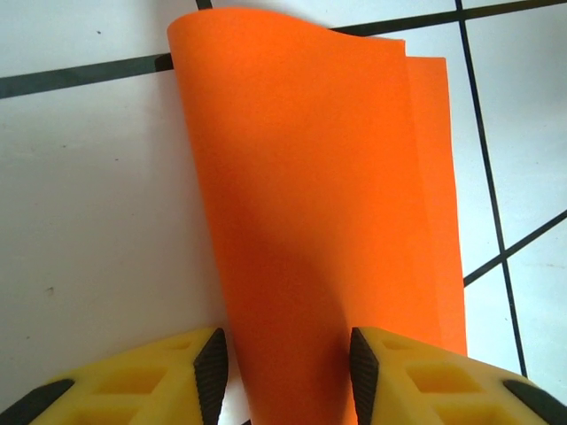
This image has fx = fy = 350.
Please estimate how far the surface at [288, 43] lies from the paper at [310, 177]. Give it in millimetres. Approximately 35 mm
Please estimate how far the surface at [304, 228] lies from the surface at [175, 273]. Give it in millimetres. Approximately 35 mm
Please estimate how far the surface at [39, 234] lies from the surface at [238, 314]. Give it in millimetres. Approximately 49 mm
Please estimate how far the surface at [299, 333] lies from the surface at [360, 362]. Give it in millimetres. Approximately 17 mm
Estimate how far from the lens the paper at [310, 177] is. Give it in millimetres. Approximately 94 mm
